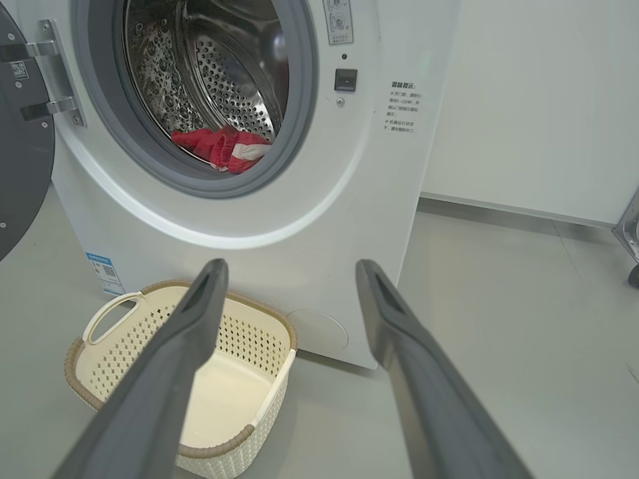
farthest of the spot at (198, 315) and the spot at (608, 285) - The spot at (608, 285)
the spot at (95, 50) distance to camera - 15.6 in
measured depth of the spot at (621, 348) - 27.0 in
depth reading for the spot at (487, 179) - 37.7 in
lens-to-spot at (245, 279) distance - 19.9 in
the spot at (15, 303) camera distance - 25.0 in
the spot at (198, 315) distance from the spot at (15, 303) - 34.2 in
